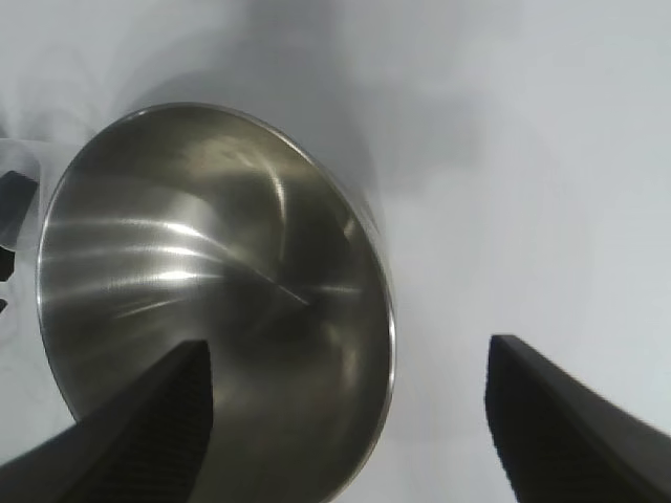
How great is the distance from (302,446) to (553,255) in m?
0.169

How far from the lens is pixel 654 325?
0.272m

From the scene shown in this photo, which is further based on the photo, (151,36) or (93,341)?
(151,36)

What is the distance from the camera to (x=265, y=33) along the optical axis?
0.332 meters

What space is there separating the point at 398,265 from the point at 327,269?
0.043 m

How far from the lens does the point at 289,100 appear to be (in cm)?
32.9

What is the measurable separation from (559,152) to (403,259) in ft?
0.330

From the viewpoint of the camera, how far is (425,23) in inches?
11.84

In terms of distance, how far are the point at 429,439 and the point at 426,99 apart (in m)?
0.195

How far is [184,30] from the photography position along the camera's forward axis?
351 mm

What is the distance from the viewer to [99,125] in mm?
377

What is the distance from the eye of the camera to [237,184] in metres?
0.331

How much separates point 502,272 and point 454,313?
3.5 cm

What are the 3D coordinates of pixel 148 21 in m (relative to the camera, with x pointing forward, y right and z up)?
(0.360, -0.126, 0.145)

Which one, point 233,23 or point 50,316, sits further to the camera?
point 233,23

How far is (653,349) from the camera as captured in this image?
27.3 centimetres

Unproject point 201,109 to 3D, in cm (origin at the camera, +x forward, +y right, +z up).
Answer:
(25.0, -6.4, 6.0)

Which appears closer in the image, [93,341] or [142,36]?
[93,341]

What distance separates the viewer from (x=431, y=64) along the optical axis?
301 millimetres

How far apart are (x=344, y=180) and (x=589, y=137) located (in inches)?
5.25

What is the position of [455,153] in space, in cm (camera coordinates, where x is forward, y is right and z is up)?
(29.9, 6.5, 4.8)
